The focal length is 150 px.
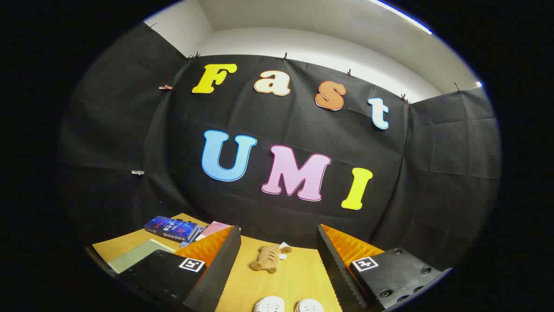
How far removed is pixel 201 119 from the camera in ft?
3.254

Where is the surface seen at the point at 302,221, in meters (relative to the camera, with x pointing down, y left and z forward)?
(0.460, -0.155, 0.860)

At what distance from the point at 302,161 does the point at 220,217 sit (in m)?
0.678

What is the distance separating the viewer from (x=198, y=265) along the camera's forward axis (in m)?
0.058

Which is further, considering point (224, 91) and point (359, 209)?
point (224, 91)

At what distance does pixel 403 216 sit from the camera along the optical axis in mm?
761

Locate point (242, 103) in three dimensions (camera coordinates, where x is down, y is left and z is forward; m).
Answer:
(-0.410, 0.236, 0.976)

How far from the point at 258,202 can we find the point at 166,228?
22.65 inches

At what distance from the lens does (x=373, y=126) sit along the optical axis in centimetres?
91.3

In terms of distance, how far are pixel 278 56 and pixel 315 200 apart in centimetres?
131.8

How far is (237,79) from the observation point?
1.014 meters

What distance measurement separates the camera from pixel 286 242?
845 millimetres

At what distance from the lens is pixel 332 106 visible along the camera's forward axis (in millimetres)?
937

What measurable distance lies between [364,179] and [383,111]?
0.628 meters

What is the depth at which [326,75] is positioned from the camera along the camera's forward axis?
97.6 cm

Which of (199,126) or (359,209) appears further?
(199,126)
